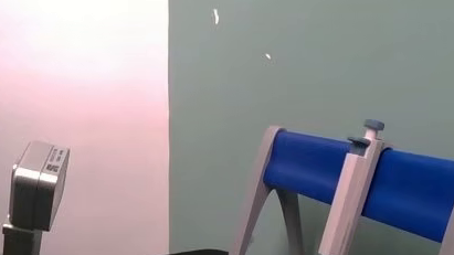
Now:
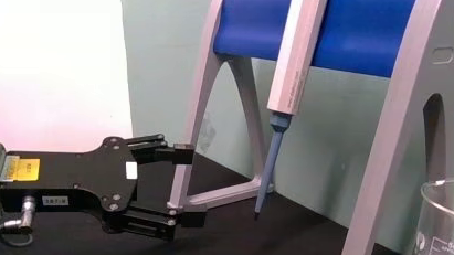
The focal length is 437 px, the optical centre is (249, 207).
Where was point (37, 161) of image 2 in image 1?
out of view
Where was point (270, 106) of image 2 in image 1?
[321, 252]
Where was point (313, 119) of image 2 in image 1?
[354, 244]
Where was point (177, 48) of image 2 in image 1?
[221, 156]
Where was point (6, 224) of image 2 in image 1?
out of view
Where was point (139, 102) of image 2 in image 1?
[179, 198]
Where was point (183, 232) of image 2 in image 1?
out of view
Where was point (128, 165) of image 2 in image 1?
out of view
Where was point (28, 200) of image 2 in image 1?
out of view
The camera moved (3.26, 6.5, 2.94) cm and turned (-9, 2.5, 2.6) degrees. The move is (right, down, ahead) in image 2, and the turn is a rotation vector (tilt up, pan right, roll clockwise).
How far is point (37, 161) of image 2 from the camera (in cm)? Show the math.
In image 1: out of view, so can't triangulate
Depth: about 32.6 cm
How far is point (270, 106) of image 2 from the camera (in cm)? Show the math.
In image 1: (321, 252)
Lens distortion: small
With the camera's turn undone = (321, 252) rotated by (9, -2.5, -2.6) degrees = (302, 180)
Disparity in y = 180 - 106 = 74 px
Pixels from centre = 180 - 207 = -27 px
Depth = (focal length * move down - pixels from centre * move ahead) / disparity = (437 * 6.5 - (-27) * 2.94) / 74 = (2840.5 - (-79.38)) / 74 = 2919.88 / 74 = 39.5 cm
